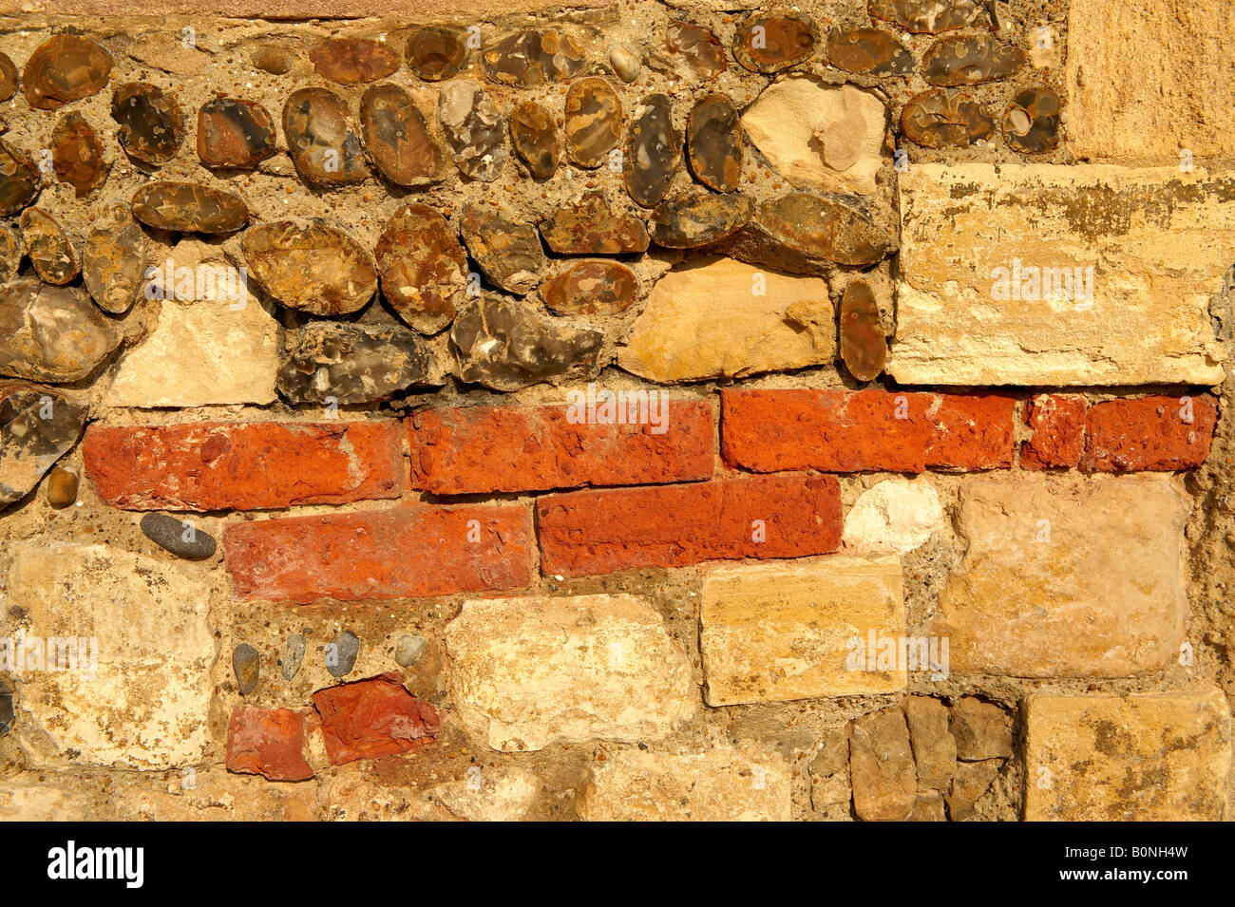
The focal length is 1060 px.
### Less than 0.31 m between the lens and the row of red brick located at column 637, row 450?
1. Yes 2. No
2.

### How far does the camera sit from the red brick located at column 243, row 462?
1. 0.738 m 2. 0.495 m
1.

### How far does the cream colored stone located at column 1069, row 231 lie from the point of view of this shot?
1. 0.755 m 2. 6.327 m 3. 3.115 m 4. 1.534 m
1.

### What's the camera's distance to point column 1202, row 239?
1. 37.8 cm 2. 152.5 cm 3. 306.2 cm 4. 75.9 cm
4.

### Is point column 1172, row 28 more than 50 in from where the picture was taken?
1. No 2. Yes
1.

